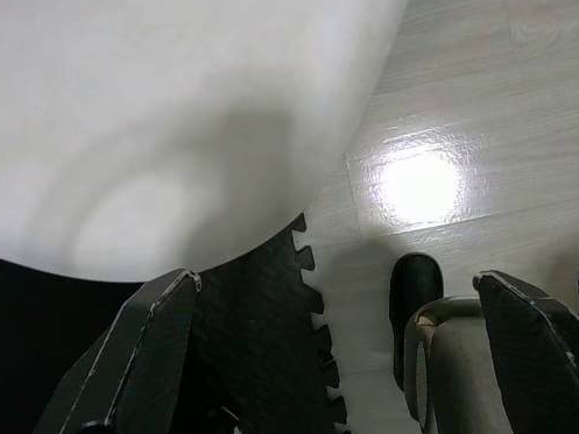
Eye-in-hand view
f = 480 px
Determine the distance from the spot at pixel (569, 403) to the spot at pixel (313, 254).
[A] 19.3 centimeters [B] 34.0 centimeters [C] 59.8 centimeters
[C]

What's the distance to the spot at pixel (529, 93) from the camera position?
[A] 61.0 centimeters [B] 29.2 centimeters [C] 127.4 centimeters
[A]

Tell me whether the spot at pixel (569, 403) is closer to the camera than the spot at pixel (313, 254).
[A] No [B] Yes
[B]

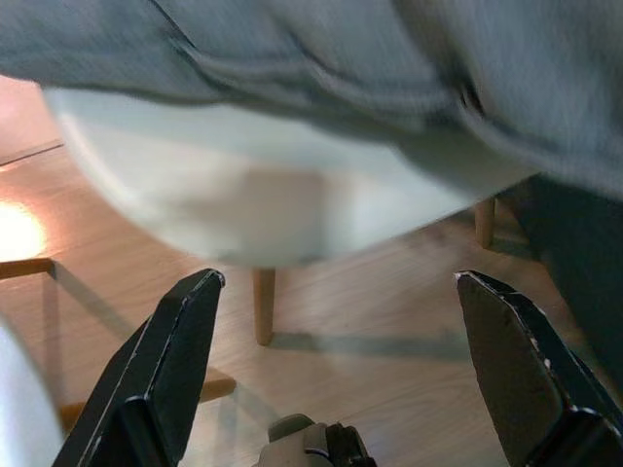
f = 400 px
Determine the distance from the spot at pixel (187, 398) to the spot at pixel (362, 283).
[A] 25.3 centimeters [B] 5.3 centimeters [C] 55.4 centimeters [D] 11.5 centimeters
[C]

What's the distance to the spot at pixel (404, 218) from the camera position?
[A] 34.7 centimeters [B] 19.6 centimeters
[B]

Tell me whether the spot at pixel (560, 36) is closer to the camera than the spot at pixel (290, 398).
[A] No [B] Yes
[B]

